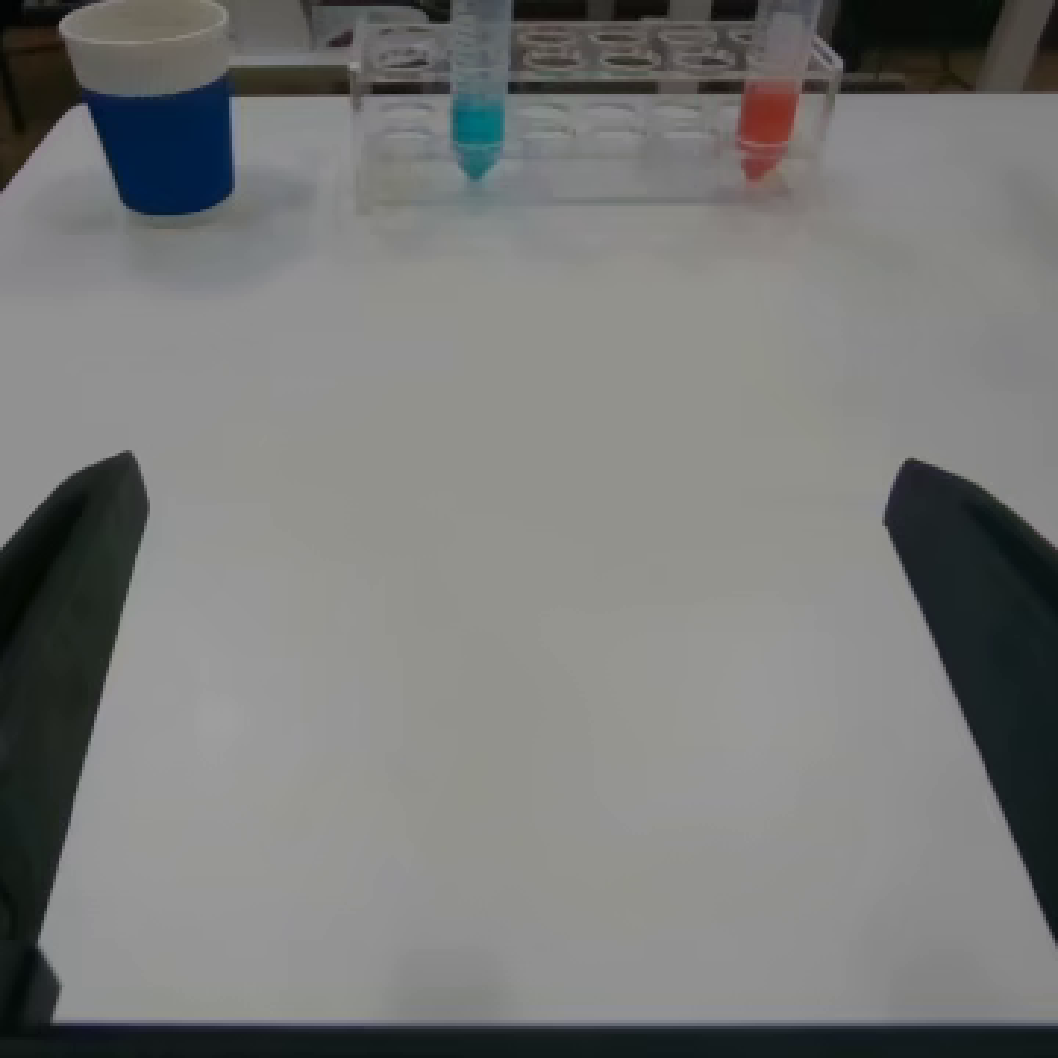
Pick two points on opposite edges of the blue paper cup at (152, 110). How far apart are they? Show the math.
Actual size ≈ 6.4 cm
Edges: (92, 113), (230, 108)
Apparent size = √((230 − 92)² + (113 − 108)²) = 138 px
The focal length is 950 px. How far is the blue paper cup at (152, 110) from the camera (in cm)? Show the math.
Depth = focal length × actual size / apparent size = 950 × 6.4 / 138 = 44.1 cm
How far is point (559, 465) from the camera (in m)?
0.347
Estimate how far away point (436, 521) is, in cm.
32.6
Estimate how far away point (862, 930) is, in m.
0.224
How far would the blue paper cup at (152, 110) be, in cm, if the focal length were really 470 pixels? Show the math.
Depth = focal length × actual size / apparent size = 470 × 6.4 / 138 = 21.8 cm
